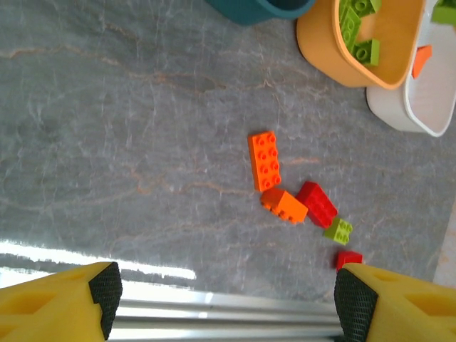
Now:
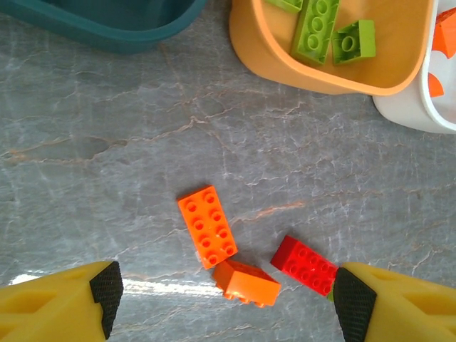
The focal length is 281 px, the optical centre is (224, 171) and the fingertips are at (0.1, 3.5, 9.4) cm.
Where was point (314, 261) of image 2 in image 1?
[324, 201]
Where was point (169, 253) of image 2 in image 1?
[237, 176]
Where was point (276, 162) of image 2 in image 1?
[307, 126]
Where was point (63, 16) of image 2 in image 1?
out of view
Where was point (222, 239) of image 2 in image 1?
[275, 171]
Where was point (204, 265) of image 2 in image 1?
[260, 187]
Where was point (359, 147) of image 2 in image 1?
[354, 129]
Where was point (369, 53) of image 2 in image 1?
[375, 62]
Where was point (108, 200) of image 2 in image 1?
[208, 126]
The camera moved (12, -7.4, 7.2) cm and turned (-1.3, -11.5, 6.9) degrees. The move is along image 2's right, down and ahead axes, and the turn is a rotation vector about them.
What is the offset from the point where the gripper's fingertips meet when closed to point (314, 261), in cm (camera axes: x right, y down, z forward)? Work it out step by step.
Same point in image 1: (324, 201)
Lens distortion: small
Without the rotation = (324, 201) rotated by (1.3, 11.5, -6.9) degrees = (396, 180)
Shift in x = 396 - 314 = 82 px
Pixels from centre = 396 - 224 = 172 px
Depth = (focal length · move right - pixels from centre · move ahead) / shift = (281 · 12 - 172 · 7.2) / 82 = (3372 - 1238.4) / 82 = 2133.6 / 82 = 26.0 cm
Right of the camera = (x - centre x) · depth / focal length = (314 - 224) · 26.0 / 281 = 8.3 cm
Down from the camera = (y - centre y) · depth / focal length = (261 - 171) · 26.0 / 281 = 8.3 cm
From the fingertips = (right, down, depth) - fingertips = (8.3, 8.3, 26.0) - (0.1, 3.5, 9.4) = (8.2, 4.8, 16.6) cm
If I closed now, would that point be between the fingertips? no
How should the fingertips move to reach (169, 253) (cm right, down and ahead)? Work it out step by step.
Same point in image 1: (237, 176)
Lens distortion: small
Without the rotation = (237, 176) rotated by (1.3, 11.5, -6.9) degrees = (295, 165)
Shift in x = 295 - 169 = 126 px
Pixels from centre = 295 - 224 = 71 px
Depth = (focal length · move right - pixels from centre · move ahead) / shift = (281 · 12 - 71 · 7.2) / 126 = (3372 - 511.2) / 126 = 2860.8 / 126 = 22.7 cm
Right of the camera = (x - centre x) · depth / focal length = (169 - 224) · 22.7 / 281 = -4.4 cm
Down from the camera = (y - centre y) · depth / focal length = (253 - 171) · 22.7 / 281 = 6.6 cm
From the fingertips = (right, down, depth) - fingertips = (-4.4, 6.6, 22.7) - (0.1, 3.5, 9.4) = (-4.5, 3.1, 13.3) cm
If I closed now, would that point be between the fingertips? no
